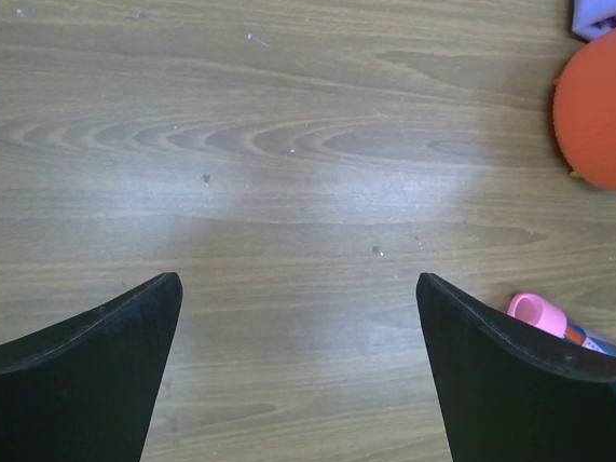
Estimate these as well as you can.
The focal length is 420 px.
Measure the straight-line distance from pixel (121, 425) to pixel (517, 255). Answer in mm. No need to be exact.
376 millimetres
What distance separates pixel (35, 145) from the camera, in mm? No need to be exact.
294 millimetres
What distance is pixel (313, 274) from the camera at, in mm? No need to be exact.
345 millimetres
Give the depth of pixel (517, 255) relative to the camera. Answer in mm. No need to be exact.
392 millimetres
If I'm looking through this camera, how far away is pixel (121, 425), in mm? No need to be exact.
107 millimetres
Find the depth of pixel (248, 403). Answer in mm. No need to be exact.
335 millimetres
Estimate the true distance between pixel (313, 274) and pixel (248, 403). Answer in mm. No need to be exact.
114 millimetres
